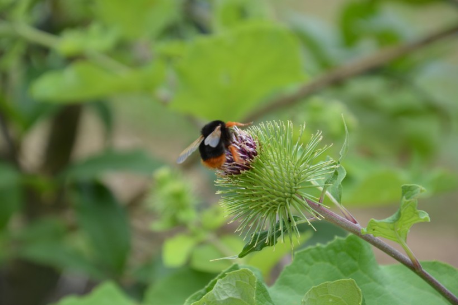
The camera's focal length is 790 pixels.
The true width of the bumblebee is 11 mm.
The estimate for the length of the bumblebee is 23 mm.
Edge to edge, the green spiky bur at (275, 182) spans 33 mm.
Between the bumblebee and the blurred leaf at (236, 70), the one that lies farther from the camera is the blurred leaf.
